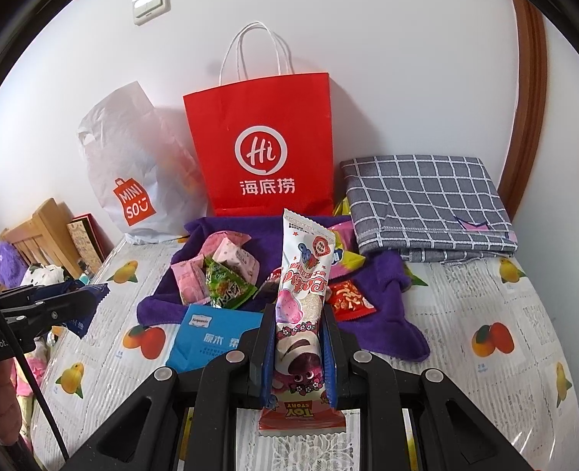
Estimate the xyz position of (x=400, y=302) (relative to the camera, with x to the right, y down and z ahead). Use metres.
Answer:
(0.129, 0.077, 0.245)

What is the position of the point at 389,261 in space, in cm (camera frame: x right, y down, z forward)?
(13.6, 3.4, 30.0)

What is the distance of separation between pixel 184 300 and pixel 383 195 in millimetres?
360

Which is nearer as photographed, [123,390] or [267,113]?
[123,390]

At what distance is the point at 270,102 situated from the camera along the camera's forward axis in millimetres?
302

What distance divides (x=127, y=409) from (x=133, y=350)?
0.293 meters

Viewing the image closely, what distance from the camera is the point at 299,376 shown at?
8.6 cm

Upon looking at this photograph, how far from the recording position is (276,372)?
89 millimetres

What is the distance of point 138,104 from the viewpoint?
30.1cm

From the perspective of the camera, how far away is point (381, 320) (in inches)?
9.03

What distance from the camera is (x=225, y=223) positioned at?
1.400 ft

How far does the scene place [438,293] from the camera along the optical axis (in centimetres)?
28.2

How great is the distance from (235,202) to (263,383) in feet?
1.241

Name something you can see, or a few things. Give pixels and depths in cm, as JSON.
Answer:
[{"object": "white Toy Story wrapper", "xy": [302, 297], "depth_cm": 11.0}]

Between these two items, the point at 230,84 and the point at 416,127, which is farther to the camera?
the point at 416,127

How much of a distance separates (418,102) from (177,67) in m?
0.476

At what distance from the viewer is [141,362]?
0.238 meters

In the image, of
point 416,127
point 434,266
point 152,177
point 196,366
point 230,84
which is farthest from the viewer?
point 416,127
